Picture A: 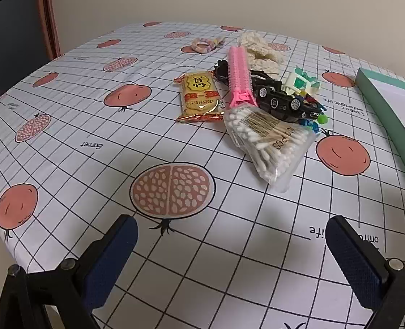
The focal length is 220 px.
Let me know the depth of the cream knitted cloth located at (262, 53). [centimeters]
30.8 centimetres

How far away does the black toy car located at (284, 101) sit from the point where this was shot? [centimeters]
19.8 centimetres

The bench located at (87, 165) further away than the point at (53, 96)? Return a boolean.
false

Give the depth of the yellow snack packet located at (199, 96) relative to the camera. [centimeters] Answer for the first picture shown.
23.7 centimetres

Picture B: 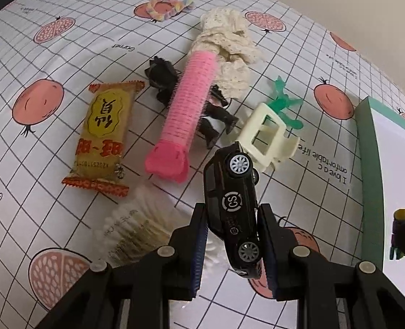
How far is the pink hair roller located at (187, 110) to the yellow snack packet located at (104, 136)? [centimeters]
6.6 centimetres

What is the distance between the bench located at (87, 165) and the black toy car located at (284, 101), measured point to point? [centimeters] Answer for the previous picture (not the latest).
20.7 centimetres

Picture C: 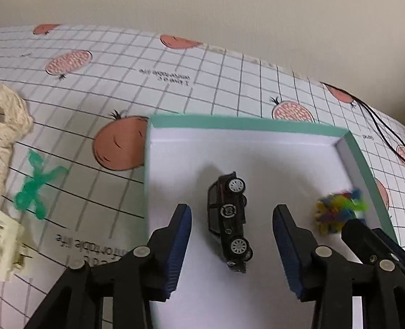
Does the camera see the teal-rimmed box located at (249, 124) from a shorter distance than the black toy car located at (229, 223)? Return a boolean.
false

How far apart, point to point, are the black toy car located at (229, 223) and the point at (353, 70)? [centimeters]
39.9 centimetres

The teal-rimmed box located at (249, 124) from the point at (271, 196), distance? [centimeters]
7.2 centimetres

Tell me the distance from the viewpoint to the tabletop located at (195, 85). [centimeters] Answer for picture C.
26.0 centimetres

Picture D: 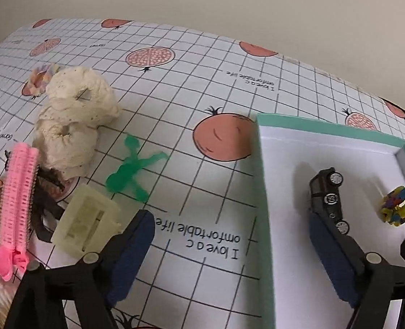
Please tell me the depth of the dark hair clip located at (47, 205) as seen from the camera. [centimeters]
14.3 centimetres

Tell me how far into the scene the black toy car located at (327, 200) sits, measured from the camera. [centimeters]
15.1 centimetres

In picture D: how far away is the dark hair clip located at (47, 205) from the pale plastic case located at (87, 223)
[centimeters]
4.4 centimetres

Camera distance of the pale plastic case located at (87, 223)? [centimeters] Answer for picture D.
13.7 centimetres

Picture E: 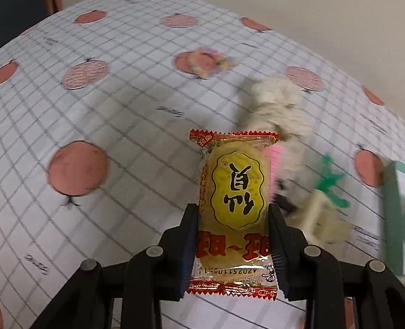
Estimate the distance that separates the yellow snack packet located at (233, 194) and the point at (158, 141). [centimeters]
13.3 centimetres

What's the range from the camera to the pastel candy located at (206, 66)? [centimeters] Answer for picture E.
28.4 centimetres

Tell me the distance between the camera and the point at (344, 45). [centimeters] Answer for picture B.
32.7 centimetres

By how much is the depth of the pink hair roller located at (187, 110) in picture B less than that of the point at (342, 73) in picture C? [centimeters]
18.7 centimetres

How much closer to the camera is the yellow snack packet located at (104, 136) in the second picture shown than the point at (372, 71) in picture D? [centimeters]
15.4 centimetres

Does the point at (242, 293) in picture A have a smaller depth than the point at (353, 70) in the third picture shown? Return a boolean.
true

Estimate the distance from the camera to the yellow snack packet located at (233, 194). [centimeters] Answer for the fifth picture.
11.3 centimetres

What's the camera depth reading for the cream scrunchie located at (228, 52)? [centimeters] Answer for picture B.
20.6 centimetres

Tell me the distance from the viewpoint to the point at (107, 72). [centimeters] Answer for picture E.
26.8 centimetres

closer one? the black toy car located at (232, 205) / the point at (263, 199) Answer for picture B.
the black toy car located at (232, 205)

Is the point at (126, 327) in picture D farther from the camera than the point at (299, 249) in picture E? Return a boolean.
true

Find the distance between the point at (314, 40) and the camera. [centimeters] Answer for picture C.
31.2 centimetres

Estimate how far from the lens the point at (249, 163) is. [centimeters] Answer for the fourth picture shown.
20.4 centimetres

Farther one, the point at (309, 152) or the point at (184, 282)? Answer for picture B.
the point at (309, 152)

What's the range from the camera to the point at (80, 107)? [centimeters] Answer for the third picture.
21.4 centimetres

